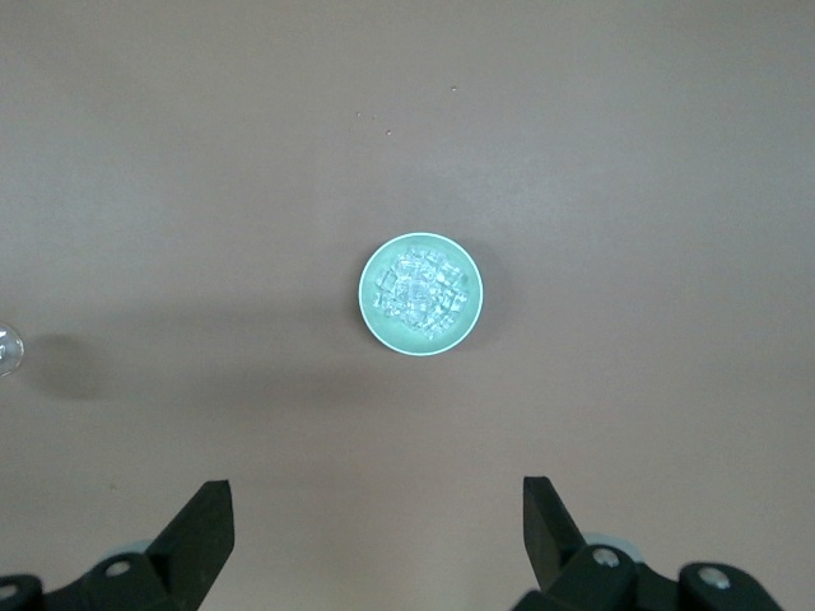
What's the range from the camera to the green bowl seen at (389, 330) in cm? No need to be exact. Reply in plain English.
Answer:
The green bowl seen at (389, 330) lies at roughly 56 cm from the camera.
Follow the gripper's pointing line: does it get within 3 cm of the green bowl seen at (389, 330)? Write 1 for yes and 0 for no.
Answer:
1
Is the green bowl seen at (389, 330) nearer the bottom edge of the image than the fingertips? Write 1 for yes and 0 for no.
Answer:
0.
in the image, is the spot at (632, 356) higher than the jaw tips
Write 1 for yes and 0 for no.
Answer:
1.
